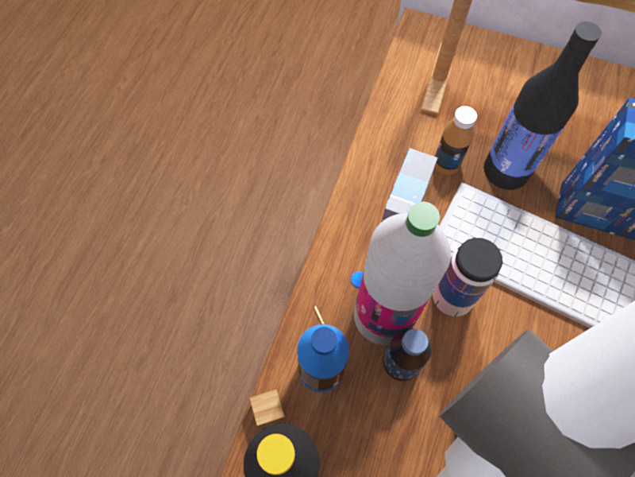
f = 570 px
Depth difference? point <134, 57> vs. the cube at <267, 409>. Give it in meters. about 1.297 m
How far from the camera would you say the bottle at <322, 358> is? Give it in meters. about 0.661 m
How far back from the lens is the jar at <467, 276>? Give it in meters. about 0.697 m
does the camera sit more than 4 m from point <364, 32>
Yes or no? no
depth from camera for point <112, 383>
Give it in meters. about 1.536 m
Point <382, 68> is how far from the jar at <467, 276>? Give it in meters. about 0.482 m
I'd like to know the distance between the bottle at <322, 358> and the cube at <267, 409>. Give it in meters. about 0.126 m
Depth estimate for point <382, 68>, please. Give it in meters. about 1.020 m
